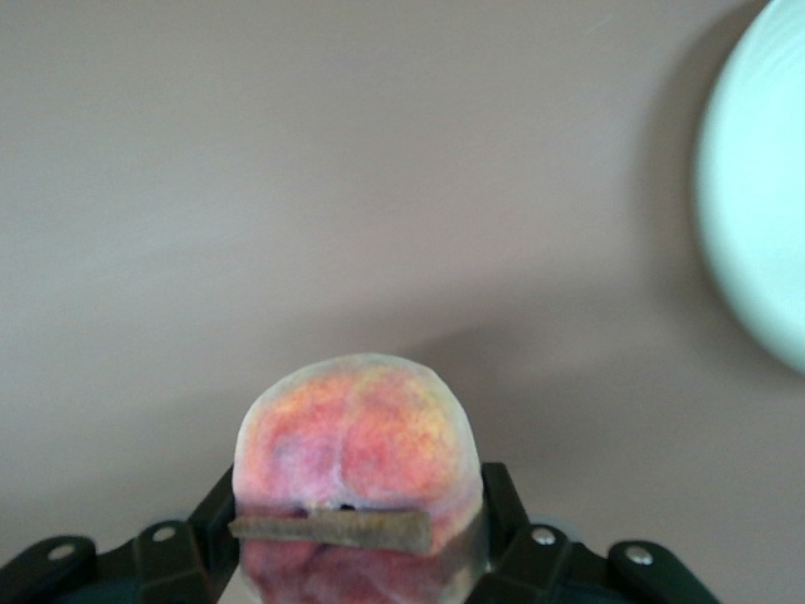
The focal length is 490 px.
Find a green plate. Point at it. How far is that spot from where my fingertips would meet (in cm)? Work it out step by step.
Where the fingertips would meet: at (373, 481), depth ≈ 16.4 cm
Green plate: at (767, 227), depth ≈ 26.3 cm
Ahead = object depth - fingertip depth = 26.3 - 16.4 = 9.9 cm
Right of the fingertips ≈ 20.8 cm
Down from the fingertips ≈ -10.2 cm
Total distance = √(ahead² + right² + down²) = √(9.9² + 20.8² + (-10.2)²) = 25.2 cm
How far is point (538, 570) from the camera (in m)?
0.10
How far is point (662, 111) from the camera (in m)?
0.26
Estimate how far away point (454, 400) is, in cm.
12.5
